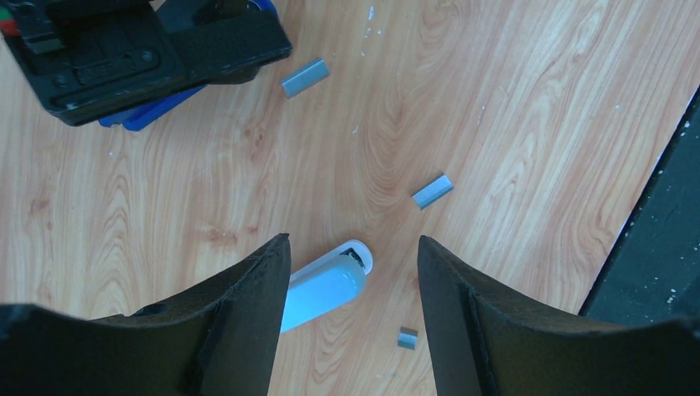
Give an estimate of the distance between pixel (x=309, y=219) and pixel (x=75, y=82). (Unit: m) I'd say 0.177 m.
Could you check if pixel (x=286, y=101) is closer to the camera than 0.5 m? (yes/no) yes
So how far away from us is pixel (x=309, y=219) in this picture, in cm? Approximately 28.3 cm.
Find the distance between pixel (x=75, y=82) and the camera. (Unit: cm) I'd say 12.8 cm.
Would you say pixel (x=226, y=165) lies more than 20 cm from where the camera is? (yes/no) yes
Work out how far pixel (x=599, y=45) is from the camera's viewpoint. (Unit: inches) Roughly 8.8 in.
